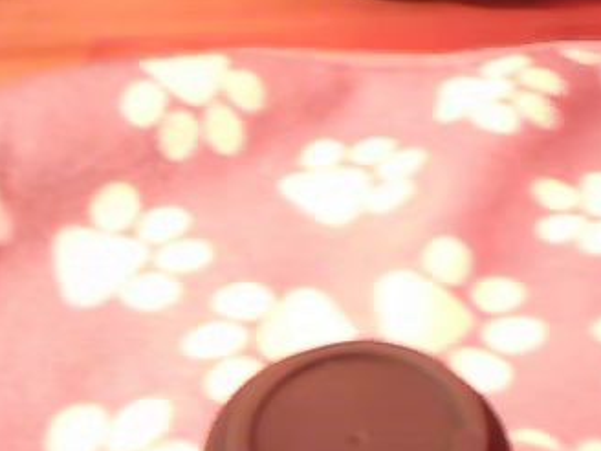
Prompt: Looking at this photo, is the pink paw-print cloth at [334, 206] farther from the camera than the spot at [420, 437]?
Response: Yes.

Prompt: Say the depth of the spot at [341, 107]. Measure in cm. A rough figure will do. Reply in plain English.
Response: The distance between the lens and the spot at [341, 107] is 20 cm.

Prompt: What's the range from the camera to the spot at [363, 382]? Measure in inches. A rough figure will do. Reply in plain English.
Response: The spot at [363, 382] lies at roughly 4 in from the camera.

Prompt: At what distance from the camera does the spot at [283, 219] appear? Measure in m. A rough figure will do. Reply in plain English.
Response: From the viewpoint of this photo, the spot at [283, 219] is 0.18 m away.

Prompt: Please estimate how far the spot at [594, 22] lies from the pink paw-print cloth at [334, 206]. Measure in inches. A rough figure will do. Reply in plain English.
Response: The vector from the spot at [594, 22] to the pink paw-print cloth at [334, 206] has a length of 5 in.

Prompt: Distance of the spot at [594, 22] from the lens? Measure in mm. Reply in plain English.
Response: The depth of the spot at [594, 22] is 244 mm.

